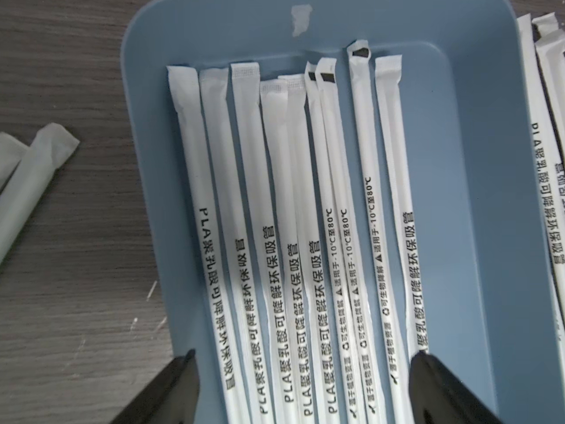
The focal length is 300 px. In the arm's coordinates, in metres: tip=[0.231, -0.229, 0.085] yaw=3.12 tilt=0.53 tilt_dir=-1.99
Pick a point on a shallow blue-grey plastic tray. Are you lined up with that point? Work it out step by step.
Shallow blue-grey plastic tray: at (475, 182)
Going straight down, the gripper lands at: (269, 312)
Gap right in the image ≈ 0.126 m
Gap up in the image ≈ 0.067 m
Image right, in the arm's axes = (cos(yaw), sin(yaw)) = (cos(3.12), sin(3.12)) = (-1.000, 0.022)
Image up, in the arm's axes = (-sin(yaw), cos(yaw)) = (-0.022, -1.000)
Move = gap right * image right + gap up * image up = 0.126 * (-1.000, 0.022) + 0.067 * (-0.022, -1.000) = (-0.127, -0.064) m
New position = tip + move = (0.231, -0.229) + (-0.127, -0.064) = (0.104, -0.293) m
Length of the move = sqrt((-0.127)^2 + (-0.064)^2) = 0.142 m
Lined up (within 0.02 m)? 0.142 >= 0.02, so no
